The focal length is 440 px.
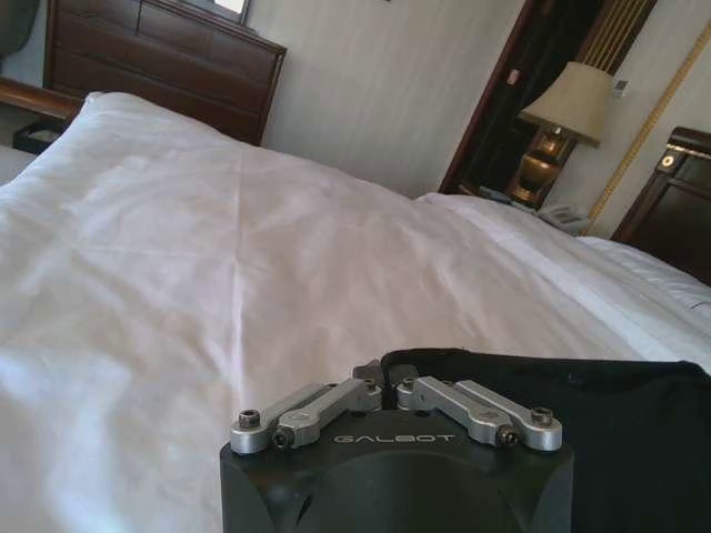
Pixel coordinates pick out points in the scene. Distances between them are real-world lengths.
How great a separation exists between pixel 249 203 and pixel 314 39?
2.58 m

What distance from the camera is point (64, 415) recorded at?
0.30 meters

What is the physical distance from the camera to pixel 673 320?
3.015 ft

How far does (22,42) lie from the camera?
2392 millimetres

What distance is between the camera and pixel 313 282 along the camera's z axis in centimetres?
61.3

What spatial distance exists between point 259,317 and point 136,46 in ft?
7.91

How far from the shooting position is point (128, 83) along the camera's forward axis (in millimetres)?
2337

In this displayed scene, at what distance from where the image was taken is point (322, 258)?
69.5cm

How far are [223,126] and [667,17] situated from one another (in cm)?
234.2

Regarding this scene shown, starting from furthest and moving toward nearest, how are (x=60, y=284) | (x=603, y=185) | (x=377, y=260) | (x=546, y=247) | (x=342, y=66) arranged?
(x=342, y=66)
(x=603, y=185)
(x=546, y=247)
(x=377, y=260)
(x=60, y=284)

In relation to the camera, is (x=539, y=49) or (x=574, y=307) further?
(x=539, y=49)

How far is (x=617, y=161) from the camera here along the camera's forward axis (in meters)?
2.15

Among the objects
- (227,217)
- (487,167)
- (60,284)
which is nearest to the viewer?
(60,284)

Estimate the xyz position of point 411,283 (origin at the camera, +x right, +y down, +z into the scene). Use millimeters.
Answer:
(93, 18, 742)

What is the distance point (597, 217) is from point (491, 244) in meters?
1.28

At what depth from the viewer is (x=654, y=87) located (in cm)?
204.7

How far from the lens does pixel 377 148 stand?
3363 mm

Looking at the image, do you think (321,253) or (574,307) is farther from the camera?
(574,307)

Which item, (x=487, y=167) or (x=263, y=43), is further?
(x=487, y=167)

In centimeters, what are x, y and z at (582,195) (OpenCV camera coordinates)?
(119.6, -40.8, 230.1)

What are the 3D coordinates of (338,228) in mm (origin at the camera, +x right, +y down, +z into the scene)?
(-35, -85, 834)

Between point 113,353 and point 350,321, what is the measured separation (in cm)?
27.7

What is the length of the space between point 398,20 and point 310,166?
2.30m
